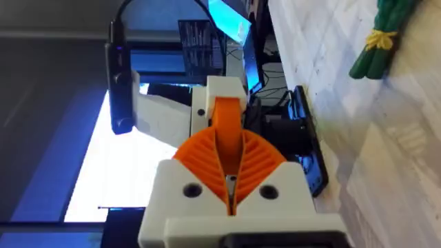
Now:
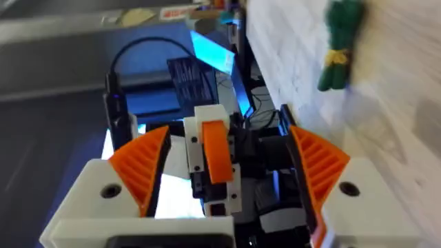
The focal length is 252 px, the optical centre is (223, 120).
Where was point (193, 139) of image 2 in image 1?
[200, 112]
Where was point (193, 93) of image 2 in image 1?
[201, 59]
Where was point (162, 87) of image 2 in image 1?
[170, 48]
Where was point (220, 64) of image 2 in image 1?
[233, 32]
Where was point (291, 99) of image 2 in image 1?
[308, 81]
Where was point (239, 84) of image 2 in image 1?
[250, 57]
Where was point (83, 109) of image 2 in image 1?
[87, 60]
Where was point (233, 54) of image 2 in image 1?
[249, 23]
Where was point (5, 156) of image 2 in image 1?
[5, 97]
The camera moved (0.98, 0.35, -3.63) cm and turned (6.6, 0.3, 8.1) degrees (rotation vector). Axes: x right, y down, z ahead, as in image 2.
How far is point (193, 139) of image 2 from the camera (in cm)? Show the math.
In image 1: (200, 112)
Lens distortion: small
Corrected for the turn = (200, 112) rotated by (-6.6, -0.3, -8.1) degrees = (200, 144)
Disparity in x = 200 - 193 = 7 px, too small to triangulate
Depth: about 31.5 cm
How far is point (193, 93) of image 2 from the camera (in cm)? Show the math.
In image 1: (201, 59)
Lens distortion: small
Corrected for the turn = (201, 59) rotated by (-6.6, -0.3, -8.1) degrees = (194, 93)
Disparity in x = 194 - 193 = 1 px, too small to triangulate
Depth: about 201.8 cm
